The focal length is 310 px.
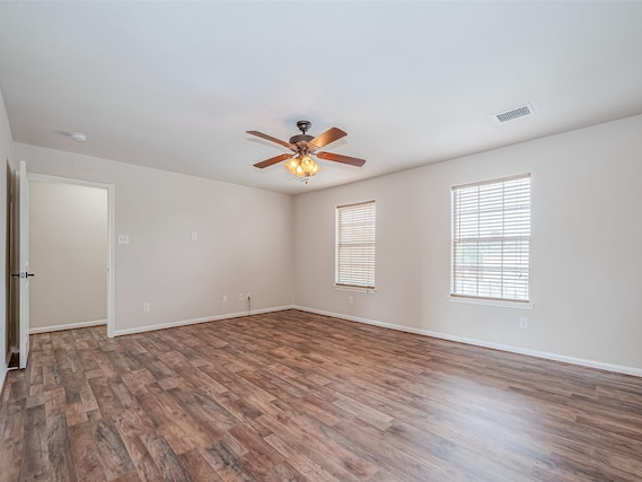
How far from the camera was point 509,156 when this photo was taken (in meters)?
3.87

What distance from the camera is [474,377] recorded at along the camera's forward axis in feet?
10.0

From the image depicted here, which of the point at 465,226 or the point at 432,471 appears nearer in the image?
the point at 432,471

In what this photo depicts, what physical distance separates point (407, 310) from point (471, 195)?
1939 millimetres

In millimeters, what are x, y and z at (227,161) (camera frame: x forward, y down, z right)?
(4523, -1156, -1373)

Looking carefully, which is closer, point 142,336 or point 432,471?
point 432,471

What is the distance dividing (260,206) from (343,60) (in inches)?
176

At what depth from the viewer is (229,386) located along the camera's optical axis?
2.84 meters

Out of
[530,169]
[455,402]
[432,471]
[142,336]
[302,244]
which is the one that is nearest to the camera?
[432,471]

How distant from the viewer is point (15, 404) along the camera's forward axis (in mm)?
2483

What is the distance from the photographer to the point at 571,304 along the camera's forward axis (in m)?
3.43

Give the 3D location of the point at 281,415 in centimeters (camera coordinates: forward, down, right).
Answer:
(233, 132, -30)

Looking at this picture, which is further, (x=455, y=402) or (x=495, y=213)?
(x=495, y=213)

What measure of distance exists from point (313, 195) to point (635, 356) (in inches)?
205

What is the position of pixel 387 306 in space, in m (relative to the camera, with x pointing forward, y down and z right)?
(5.13, 1.08, 1.10)

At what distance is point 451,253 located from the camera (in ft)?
14.4

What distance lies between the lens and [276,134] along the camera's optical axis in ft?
11.3

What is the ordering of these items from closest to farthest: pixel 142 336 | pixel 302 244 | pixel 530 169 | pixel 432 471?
1. pixel 432 471
2. pixel 530 169
3. pixel 142 336
4. pixel 302 244

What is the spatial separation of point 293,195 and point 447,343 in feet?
14.1

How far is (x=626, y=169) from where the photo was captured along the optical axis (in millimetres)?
3153

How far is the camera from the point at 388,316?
16.8 feet

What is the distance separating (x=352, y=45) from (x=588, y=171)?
3037mm

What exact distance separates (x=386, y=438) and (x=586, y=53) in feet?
9.56
